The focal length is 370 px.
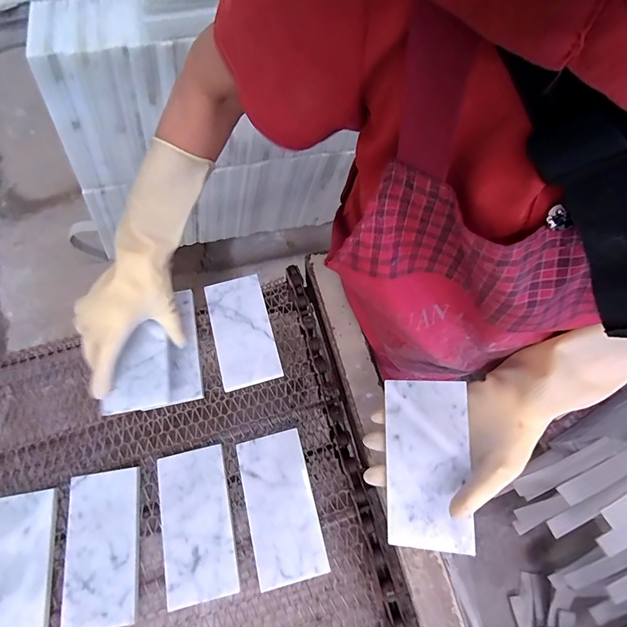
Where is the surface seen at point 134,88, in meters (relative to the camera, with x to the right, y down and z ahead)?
(-0.363, -0.456, 0.748)

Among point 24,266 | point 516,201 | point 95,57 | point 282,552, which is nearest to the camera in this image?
point 516,201

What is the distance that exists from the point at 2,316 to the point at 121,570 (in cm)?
147.3

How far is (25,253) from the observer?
156.9 cm

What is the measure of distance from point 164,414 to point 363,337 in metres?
0.282

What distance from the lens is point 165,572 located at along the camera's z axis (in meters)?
0.412

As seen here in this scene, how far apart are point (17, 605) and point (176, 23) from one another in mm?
890

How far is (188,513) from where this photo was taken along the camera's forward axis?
0.431 meters

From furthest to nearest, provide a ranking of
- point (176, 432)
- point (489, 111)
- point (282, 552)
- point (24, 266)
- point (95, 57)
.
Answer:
point (24, 266), point (95, 57), point (176, 432), point (282, 552), point (489, 111)

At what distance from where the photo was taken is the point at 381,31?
0.604ft

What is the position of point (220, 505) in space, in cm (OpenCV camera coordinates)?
(-11.0, 22.6, 43.4)

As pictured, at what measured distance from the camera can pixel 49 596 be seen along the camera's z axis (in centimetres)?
41.4

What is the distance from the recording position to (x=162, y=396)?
17.15 inches

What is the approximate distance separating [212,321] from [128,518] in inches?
10.12

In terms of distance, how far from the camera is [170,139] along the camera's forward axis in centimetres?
38.2

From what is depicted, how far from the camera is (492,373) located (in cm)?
36.6

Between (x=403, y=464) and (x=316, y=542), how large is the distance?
0.143 m

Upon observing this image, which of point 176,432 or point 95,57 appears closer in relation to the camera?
point 176,432

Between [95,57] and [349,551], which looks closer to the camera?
[349,551]

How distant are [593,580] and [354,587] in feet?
2.600

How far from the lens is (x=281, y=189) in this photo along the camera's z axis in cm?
103.8

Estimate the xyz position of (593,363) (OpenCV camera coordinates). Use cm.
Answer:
(25.5, 4.5, 33.6)

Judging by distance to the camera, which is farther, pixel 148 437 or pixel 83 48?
pixel 83 48
